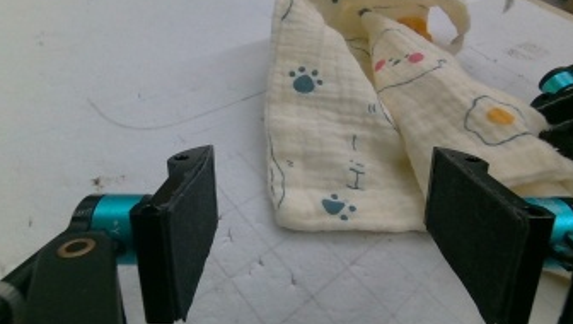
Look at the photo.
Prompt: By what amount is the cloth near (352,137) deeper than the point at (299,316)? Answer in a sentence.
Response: How much farther the cloth near (352,137) is than the point at (299,316) from the camera: 4.6 centimetres.

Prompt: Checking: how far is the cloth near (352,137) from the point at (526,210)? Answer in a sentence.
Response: distance from the cloth near (352,137) to the point at (526,210) is roughly 11.2 centimetres

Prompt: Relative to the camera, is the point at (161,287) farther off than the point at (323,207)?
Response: no

